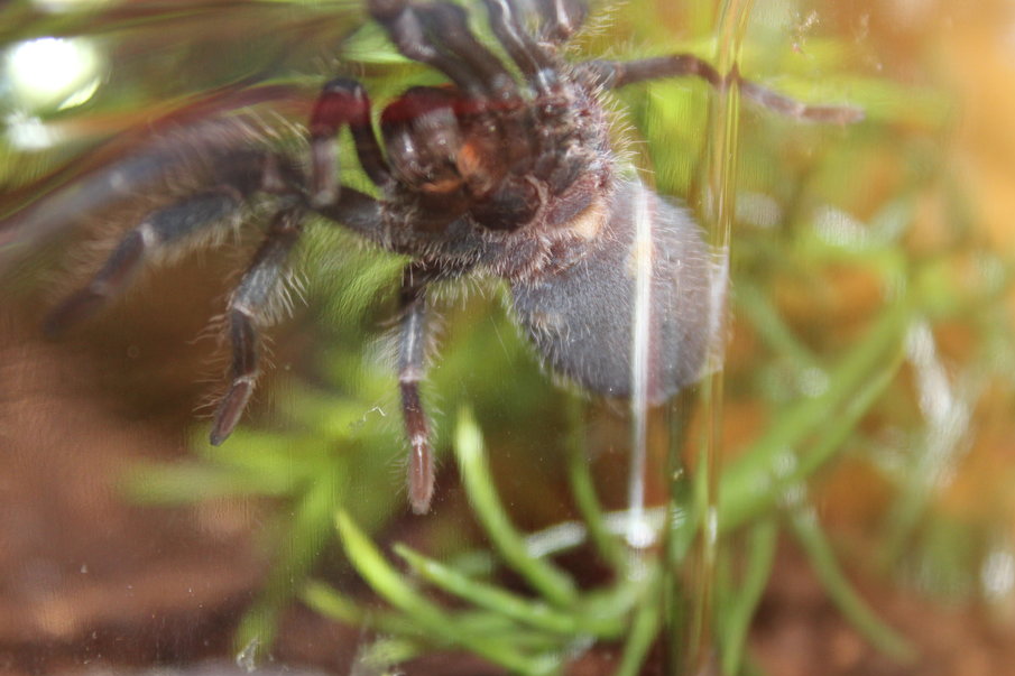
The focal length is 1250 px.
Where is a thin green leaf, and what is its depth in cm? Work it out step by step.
Position in the image: (500, 521)
Edge pixels: (459, 411), (562, 607)
Size in the image = √((562 - 459)² + (607 - 411)²) = 221 px
Actual size ≈ 1.8 cm
Depth = focal length × actual size / size in the image = 1250 × 1.8 / 221 = 10.2 cm
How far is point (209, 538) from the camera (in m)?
0.094
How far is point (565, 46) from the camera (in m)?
0.096
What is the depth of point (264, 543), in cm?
9.5
